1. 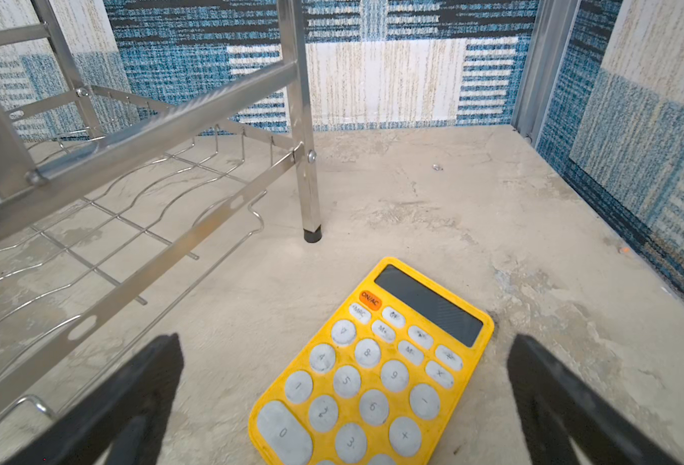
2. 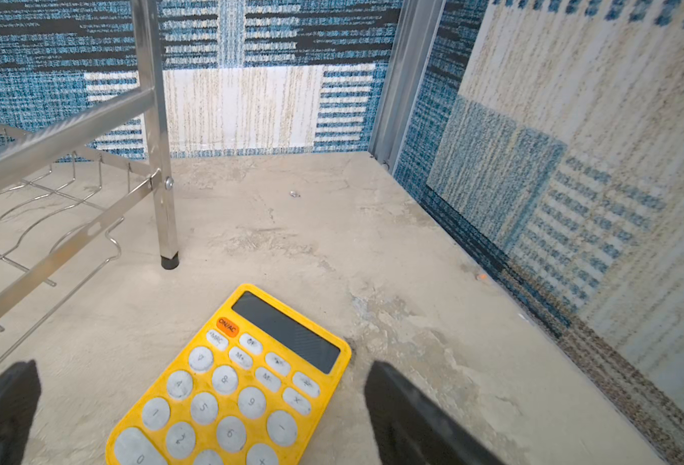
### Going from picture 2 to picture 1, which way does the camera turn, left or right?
Left

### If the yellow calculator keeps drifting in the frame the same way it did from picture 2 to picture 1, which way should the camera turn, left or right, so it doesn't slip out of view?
Right

